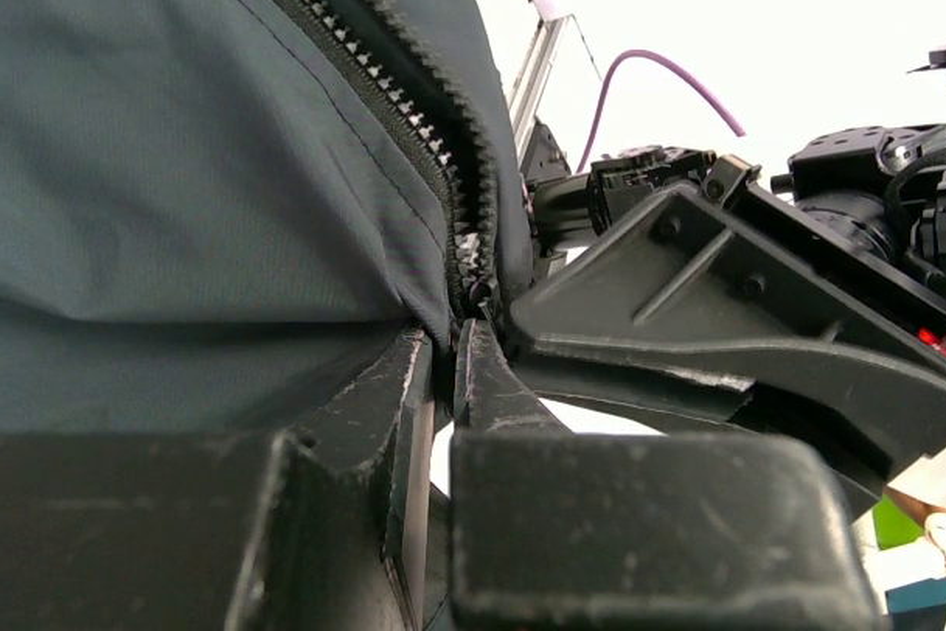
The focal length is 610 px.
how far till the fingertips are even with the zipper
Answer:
3.7 cm
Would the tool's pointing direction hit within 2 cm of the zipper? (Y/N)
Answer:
N
